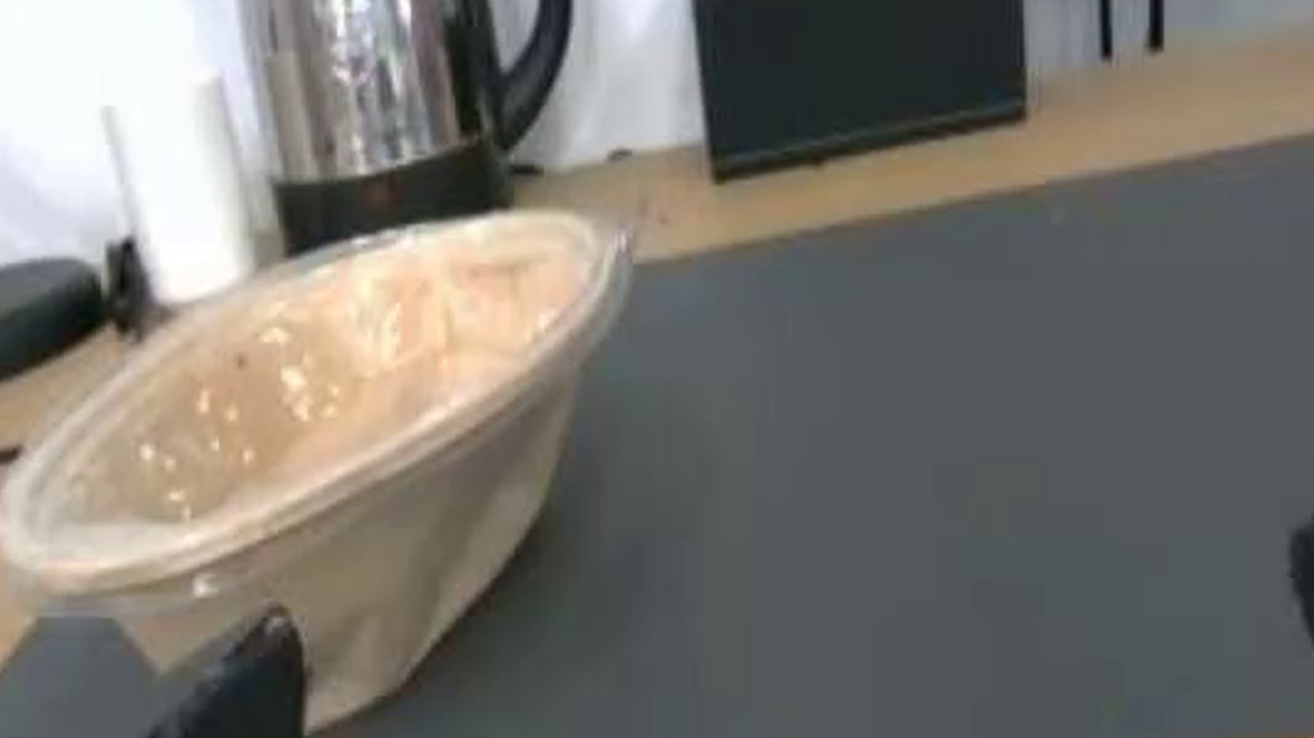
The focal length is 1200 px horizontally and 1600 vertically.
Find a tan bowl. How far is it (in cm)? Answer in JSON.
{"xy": [385, 512], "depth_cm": 28.4}
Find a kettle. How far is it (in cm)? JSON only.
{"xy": [392, 114], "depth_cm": 71.2}
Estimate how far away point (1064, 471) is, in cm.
36.3
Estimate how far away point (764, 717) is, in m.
0.291
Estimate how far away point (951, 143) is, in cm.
73.4
